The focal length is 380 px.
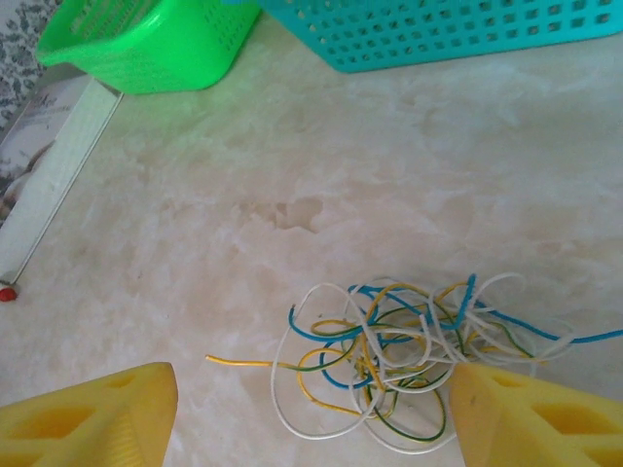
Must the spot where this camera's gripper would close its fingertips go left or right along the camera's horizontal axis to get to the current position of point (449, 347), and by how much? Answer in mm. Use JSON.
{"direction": "right", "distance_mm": 61}

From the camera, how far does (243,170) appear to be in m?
0.318

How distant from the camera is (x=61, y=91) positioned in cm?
50.4

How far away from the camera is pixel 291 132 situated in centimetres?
30.9

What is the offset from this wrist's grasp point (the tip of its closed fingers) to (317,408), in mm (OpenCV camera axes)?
(3, 56, 111)

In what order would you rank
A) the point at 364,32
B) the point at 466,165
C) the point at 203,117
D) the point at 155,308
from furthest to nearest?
the point at 203,117
the point at 155,308
the point at 364,32
the point at 466,165

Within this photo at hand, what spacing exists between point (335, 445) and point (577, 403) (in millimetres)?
147

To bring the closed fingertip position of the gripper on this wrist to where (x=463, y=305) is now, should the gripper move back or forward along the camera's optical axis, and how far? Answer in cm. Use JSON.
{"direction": "forward", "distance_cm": 8.6}

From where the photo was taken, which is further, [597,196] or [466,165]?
[466,165]

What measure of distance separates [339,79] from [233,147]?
0.108 meters

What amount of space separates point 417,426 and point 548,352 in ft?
0.222

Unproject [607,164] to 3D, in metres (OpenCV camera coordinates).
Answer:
(0.146, -0.036, 0.187)

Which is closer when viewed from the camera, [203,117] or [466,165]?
[466,165]

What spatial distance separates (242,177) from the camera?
31.5 cm

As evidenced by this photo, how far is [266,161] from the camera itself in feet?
1.014

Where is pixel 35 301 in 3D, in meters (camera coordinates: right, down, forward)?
(-0.284, 0.065, 0.389)

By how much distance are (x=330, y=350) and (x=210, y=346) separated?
9.1 centimetres

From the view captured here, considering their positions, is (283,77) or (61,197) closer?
(283,77)

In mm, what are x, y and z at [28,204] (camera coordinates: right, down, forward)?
(-319, -37, 427)

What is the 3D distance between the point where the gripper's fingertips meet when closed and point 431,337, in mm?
99

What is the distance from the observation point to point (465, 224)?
0.683 feet

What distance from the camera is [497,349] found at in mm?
175

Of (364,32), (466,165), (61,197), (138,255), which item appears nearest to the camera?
(466,165)

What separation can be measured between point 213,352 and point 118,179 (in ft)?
0.847

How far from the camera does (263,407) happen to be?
0.220m

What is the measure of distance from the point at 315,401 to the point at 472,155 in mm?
166

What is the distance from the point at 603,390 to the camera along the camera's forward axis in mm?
152
